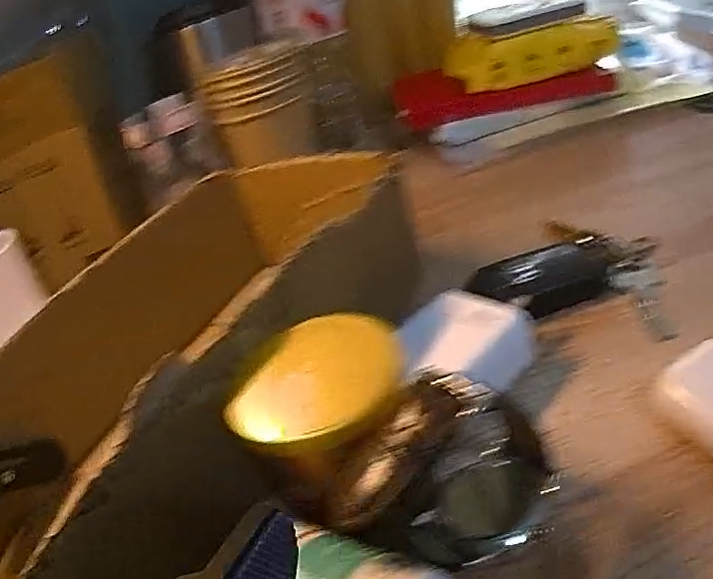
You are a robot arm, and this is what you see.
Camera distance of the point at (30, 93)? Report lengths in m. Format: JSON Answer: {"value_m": 0.35}
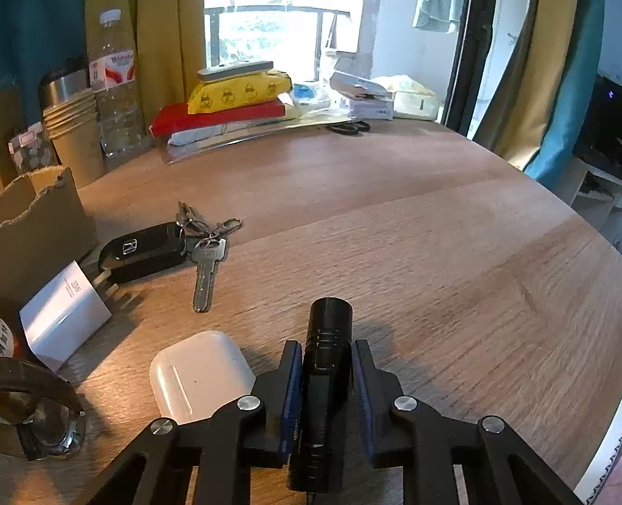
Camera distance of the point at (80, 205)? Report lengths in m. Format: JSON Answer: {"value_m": 0.16}
